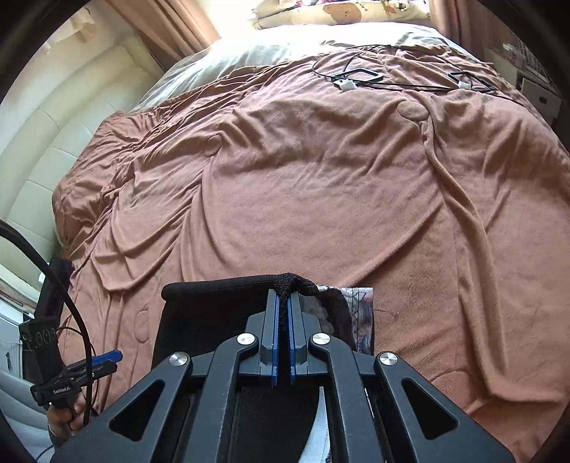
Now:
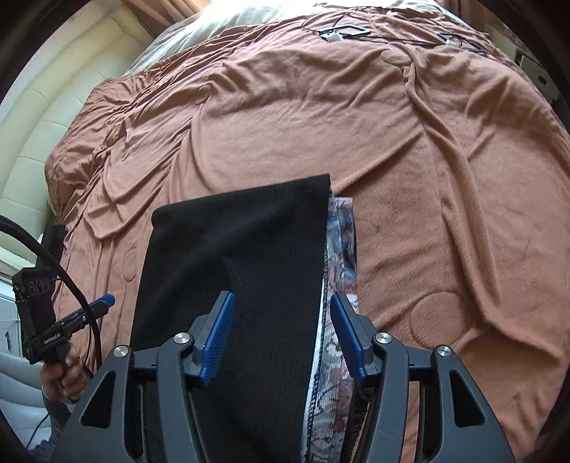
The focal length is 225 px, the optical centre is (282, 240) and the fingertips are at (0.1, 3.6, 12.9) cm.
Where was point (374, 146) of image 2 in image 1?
[395, 222]
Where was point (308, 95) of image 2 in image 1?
[325, 157]
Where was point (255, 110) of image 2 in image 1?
[269, 171]
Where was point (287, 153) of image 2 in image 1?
[306, 228]
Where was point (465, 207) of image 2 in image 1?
[481, 285]
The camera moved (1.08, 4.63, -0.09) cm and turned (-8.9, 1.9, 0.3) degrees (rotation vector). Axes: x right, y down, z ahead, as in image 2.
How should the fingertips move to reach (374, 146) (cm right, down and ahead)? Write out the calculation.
In image 1: (395, 222)
Lens distortion: too large to triangulate
Depth ≈ 19.6 cm
Right of the camera ≈ 9.2 cm
Down from the camera ≈ -9.5 cm
From the fingertips = (right, down, depth) − fingertips = (9.2, -9.5, 19.6) − (0.1, 3.6, 12.9) = (9.1, -13.1, 6.7) cm
Would the fingertips close on that exact spot? no
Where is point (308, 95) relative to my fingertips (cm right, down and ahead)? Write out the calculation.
In image 1: (325, 157)
Lens distortion: too large to triangulate
Depth ≈ 24.1 cm
Right of the camera ≈ 3.3 cm
Down from the camera ≈ -18.5 cm
From the fingertips = (right, down, depth) − fingertips = (3.3, -18.5, 24.1) − (0.1, 3.6, 12.9) = (3.2, -22.1, 11.2) cm
Would the fingertips close on that exact spot? no
